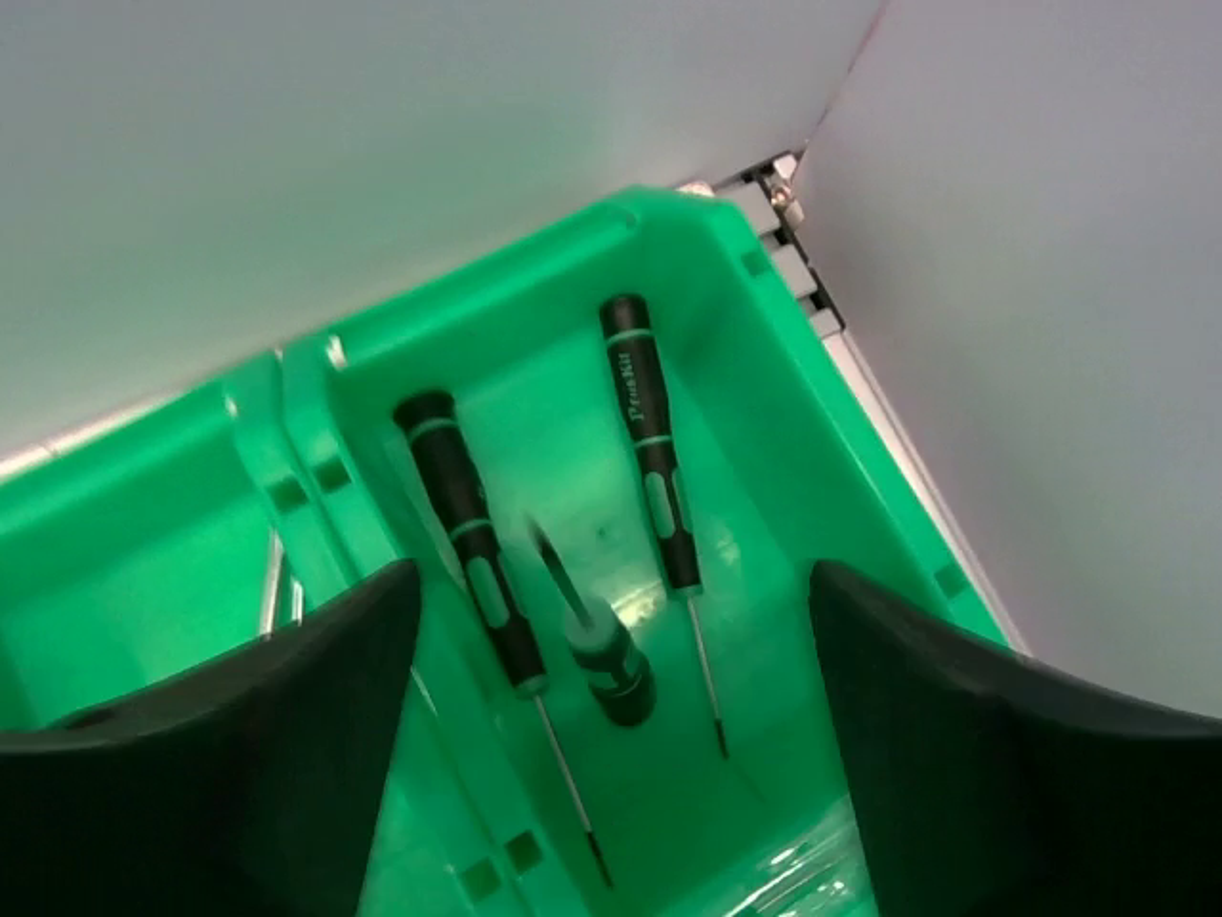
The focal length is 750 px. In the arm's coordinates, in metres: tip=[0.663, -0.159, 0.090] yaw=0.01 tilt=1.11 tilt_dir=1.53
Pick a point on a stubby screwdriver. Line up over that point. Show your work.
Stubby screwdriver: at (608, 660)
Where the gripper would land: (585, 612)
Error right in the picture ~ 0.006 m
Error up in the picture ~ -0.014 m
Picture right, in the arm's axes = (cos(yaw), sin(yaw)) = (cos(0.01), sin(0.01)) = (1.000, 0.010)
Picture up, in the arm's axes = (-sin(yaw), cos(yaw)) = (-0.010, 1.000)
Move = error right * picture right + error up * picture up = 0.006 * (1.000, 0.010) + (-0.014) * (-0.010, 1.000) = (0.006, -0.014) m
New position = tip + move = (0.663, -0.159) + (0.006, -0.014) = (0.669, -0.173) m
Distance to move = sqrt(0.006**2 + (-0.014)**2) = 0.015 m
Lined up before the move (within 0.02 m)? 0.015 < 0.02, so yes
